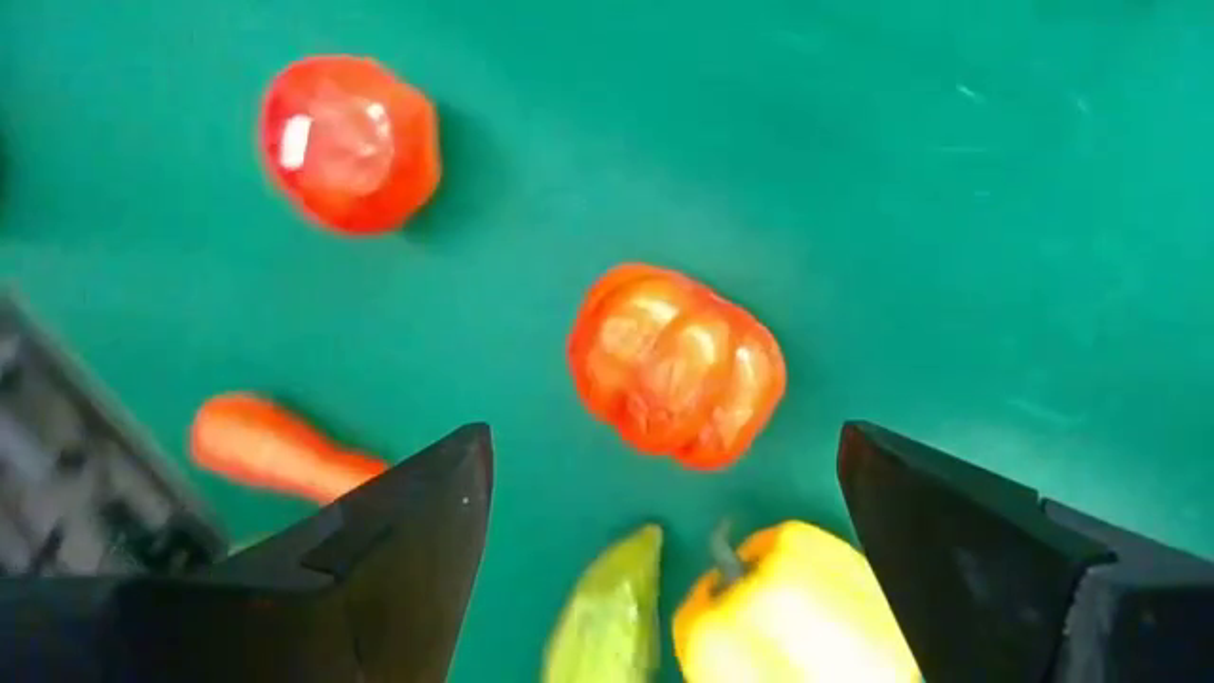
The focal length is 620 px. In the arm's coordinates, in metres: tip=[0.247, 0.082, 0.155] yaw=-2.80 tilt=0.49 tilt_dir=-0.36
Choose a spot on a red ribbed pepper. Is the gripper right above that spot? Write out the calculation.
Red ribbed pepper: pixel (676, 365)
Spot straight below the gripper: (763, 383)
Error right in the picture ~ -0.026 m
Error up in the picture ~ 0.007 m
Picture right, in the arm's axes = (cos(yaw), sin(yaw)) = (cos(-2.80), sin(-2.80)) = (-0.942, -0.335)
Picture up, in the arm's axes = (-sin(yaw), cos(yaw)) = (0.335, -0.942)
Move = error right * picture right + error up * picture up = -0.026 * (-0.942, -0.335) + 0.007 * (0.335, -0.942) = (0.027, 0.002) m
Goal = tip + move = (0.247, 0.082) + (0.027, 0.002) = (0.274, 0.084) m
Distance to move = sqrt(0.027**2 + 0.002**2) = 0.027 m
Lined up (within 0.02 m)? 0.027 >= 0.02, so no
